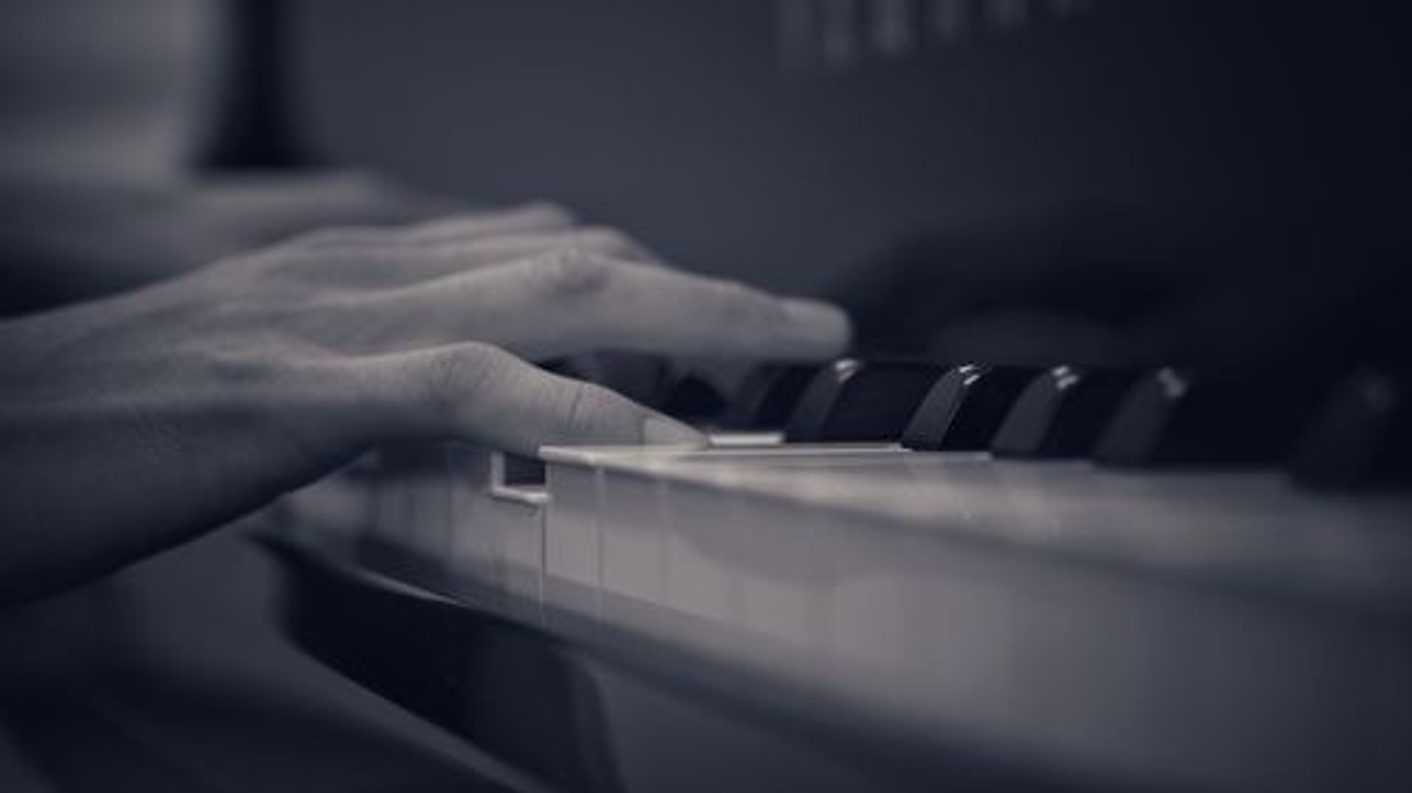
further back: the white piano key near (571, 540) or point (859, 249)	point (859, 249)
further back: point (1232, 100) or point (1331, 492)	point (1232, 100)
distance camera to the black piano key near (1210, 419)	38.2 centimetres
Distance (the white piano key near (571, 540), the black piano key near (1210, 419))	10.6 centimetres
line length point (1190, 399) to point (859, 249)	15.6 centimetres
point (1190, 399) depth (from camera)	38.0 centimetres
